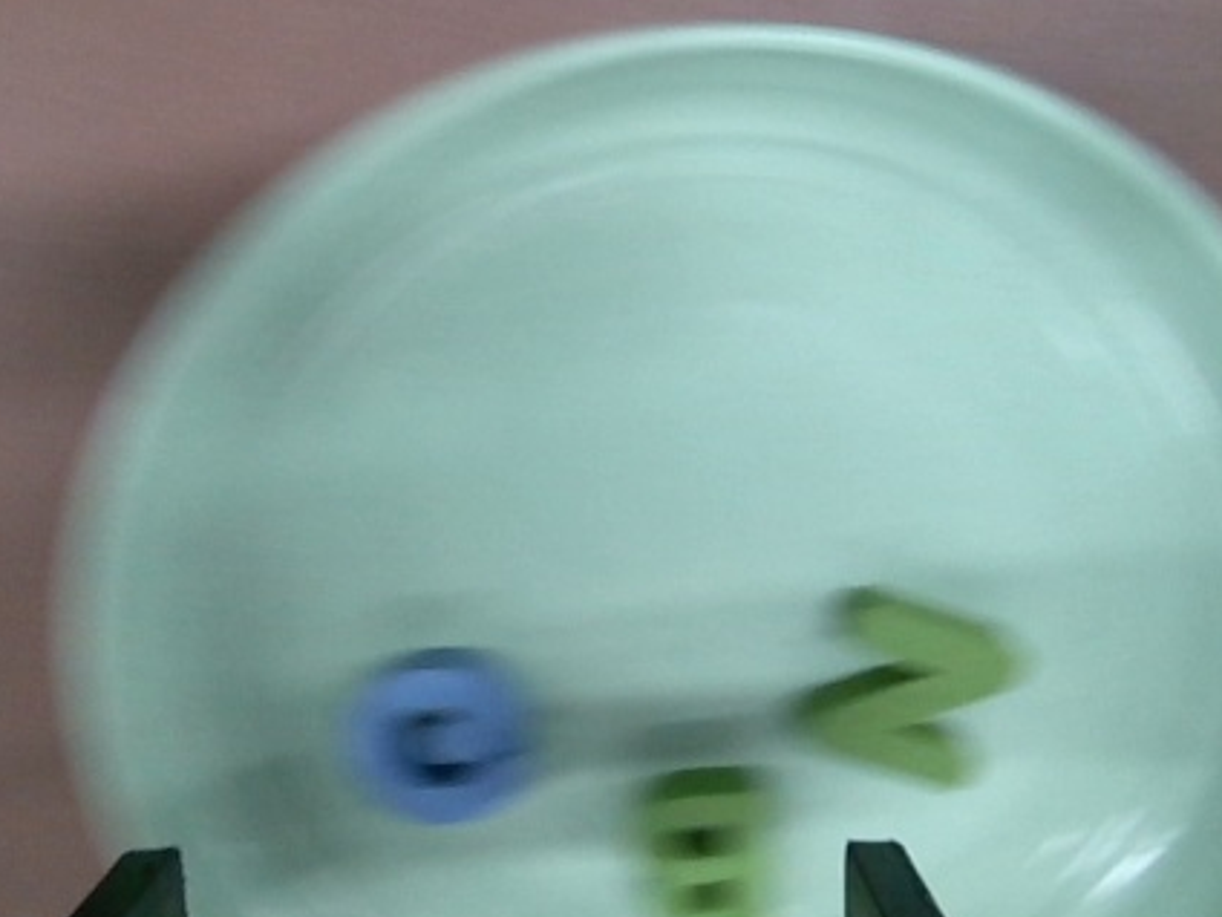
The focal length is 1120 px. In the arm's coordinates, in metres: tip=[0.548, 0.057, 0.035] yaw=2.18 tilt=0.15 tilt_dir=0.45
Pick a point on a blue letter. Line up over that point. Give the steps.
Blue letter: pixel (433, 733)
Spot straight below the gripper: (529, 747)
Error right in the picture ~ -0.016 m
Error up in the picture ~ 0.003 m
Picture right, in the arm's axes = (cos(yaw), sin(yaw)) = (cos(2.18), sin(2.18)) = (-0.572, 0.820)
Picture up, in the arm's axes = (-sin(yaw), cos(yaw)) = (-0.820, -0.572)
Move = error right * picture right + error up * picture up = -0.016 * (-0.572, 0.820) + 0.003 * (-0.820, -0.572) = (0.007, -0.015) m
Goal = tip + move = (0.548, 0.057) + (0.007, -0.015) = (0.555, 0.042) m
Distance to move = sqrt(0.007**2 + (-0.015)**2) = 0.017 m
Lined up before the move (within 0.02 m)? 0.017 < 0.02, so yes
